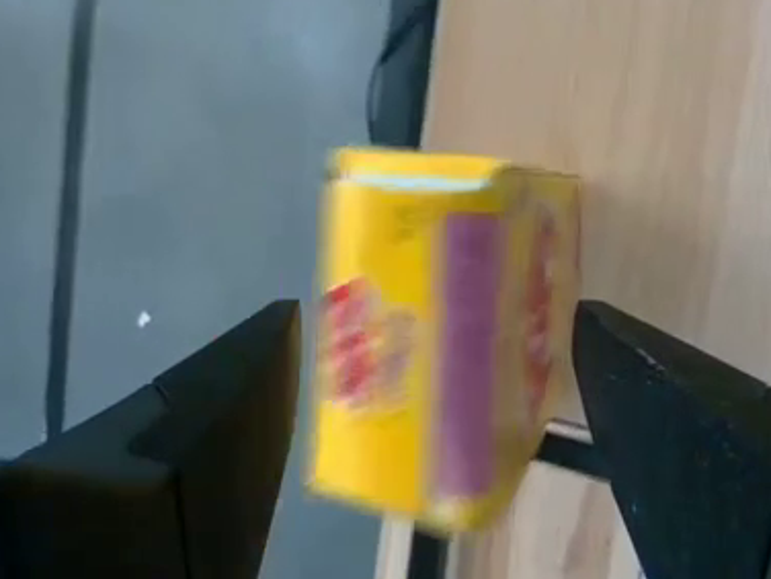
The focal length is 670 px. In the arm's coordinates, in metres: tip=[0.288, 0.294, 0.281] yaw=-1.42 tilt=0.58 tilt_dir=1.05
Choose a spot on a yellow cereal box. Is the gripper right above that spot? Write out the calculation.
Yellow cereal box: pixel (448, 274)
Going straight down, the gripper lands at: (479, 319)
Gap right in the picture ~ -0.005 m
Gap up in the picture ~ 0.009 m
Picture right, in the arm's axes = (cos(yaw), sin(yaw)) = (cos(-1.42), sin(-1.42)) = (0.150, -0.989)
Picture up, in the arm's axes = (-sin(yaw), cos(yaw)) = (0.989, 0.150)
Move = gap right * picture right + gap up * picture up = -0.005 * (0.150, -0.989) + 0.009 * (0.989, 0.150) = (0.008, 0.006) m
New position = tip + move = (0.288, 0.294) + (0.008, 0.006) = (0.296, 0.300) m
Distance to move = sqrt(0.008**2 + 0.006**2) = 0.010 m
Lined up (within 0.02 m)? 0.010 < 0.02, so yes
